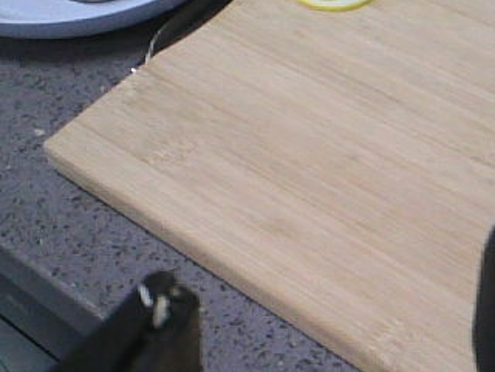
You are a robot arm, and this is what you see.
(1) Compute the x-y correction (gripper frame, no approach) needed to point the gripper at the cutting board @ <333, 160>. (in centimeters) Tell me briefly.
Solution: Go 0.3 cm to the right and 7.3 cm down.
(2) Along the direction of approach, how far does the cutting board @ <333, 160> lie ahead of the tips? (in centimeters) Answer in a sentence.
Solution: The approach-axis offset between the TCP and the cutting board @ <333, 160> is 22.4 cm.
